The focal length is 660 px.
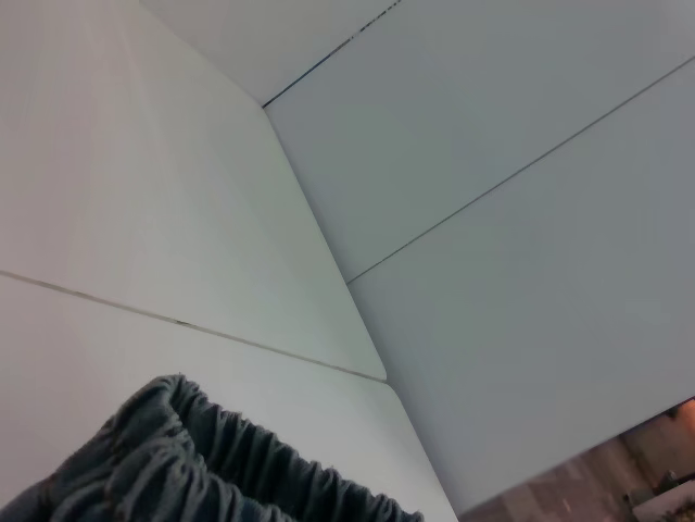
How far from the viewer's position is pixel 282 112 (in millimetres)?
1224

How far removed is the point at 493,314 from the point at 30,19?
0.68 meters

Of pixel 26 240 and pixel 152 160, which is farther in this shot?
pixel 152 160

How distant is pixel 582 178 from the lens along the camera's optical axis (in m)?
0.94

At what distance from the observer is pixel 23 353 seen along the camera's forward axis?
0.41 m

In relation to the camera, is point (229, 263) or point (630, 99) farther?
point (630, 99)

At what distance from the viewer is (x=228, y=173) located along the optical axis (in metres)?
0.90

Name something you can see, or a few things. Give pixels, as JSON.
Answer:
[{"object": "gathered waistband", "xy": [218, 469]}]

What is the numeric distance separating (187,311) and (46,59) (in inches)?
11.43

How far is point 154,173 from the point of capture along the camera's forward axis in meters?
0.71

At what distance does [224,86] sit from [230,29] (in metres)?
0.09

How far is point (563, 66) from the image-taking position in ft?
3.27

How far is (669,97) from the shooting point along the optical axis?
92.3 cm

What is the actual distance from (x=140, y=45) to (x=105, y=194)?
39.2 centimetres

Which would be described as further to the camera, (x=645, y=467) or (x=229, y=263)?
(x=645, y=467)

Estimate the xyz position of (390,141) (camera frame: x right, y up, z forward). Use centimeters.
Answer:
(8.4, 20.4, 110.3)

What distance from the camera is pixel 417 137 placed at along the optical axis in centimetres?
108.2

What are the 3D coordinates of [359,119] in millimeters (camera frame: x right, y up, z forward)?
(34, 251, 1144)
